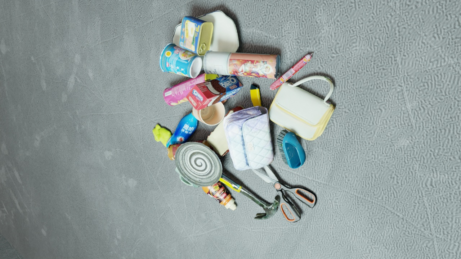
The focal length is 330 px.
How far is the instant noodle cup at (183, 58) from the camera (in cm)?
105.4
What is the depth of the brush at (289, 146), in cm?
95.3
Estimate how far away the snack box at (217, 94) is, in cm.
98.1
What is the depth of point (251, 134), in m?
0.96
